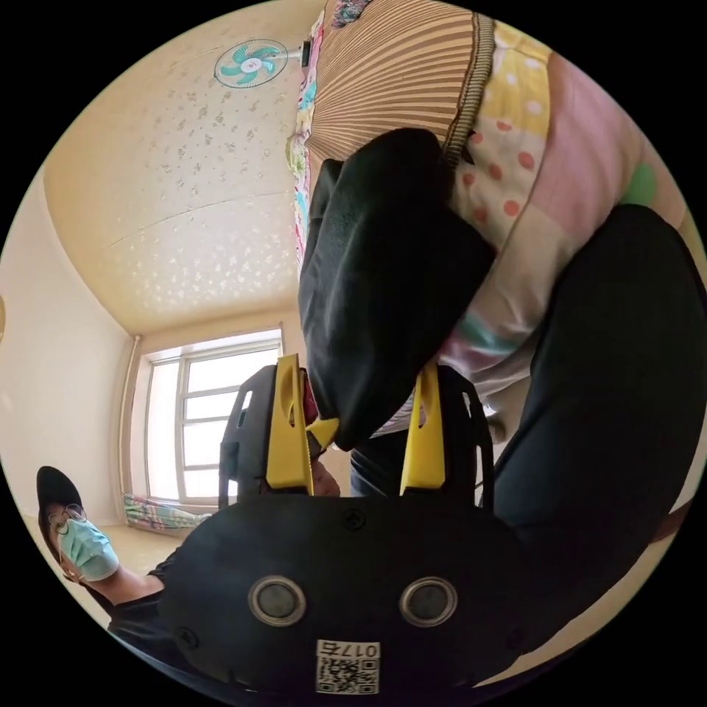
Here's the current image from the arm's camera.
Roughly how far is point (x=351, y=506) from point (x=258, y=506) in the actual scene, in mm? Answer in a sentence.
In the real scene, point (x=351, y=506) and point (x=258, y=506) are separated by 26 millimeters, point to point.
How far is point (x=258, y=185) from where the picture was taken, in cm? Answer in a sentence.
Seen from the camera, point (x=258, y=185) lies at a depth of 104.4 centimeters.
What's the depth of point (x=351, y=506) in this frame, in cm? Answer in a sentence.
The estimated depth of point (x=351, y=506) from the camera is 4.7 centimeters.
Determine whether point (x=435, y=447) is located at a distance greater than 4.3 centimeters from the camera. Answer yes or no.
yes
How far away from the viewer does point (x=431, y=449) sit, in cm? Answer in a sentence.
The z-distance from the camera to point (x=431, y=449) is 6.8 centimeters.
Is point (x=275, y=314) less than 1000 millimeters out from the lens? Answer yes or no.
no
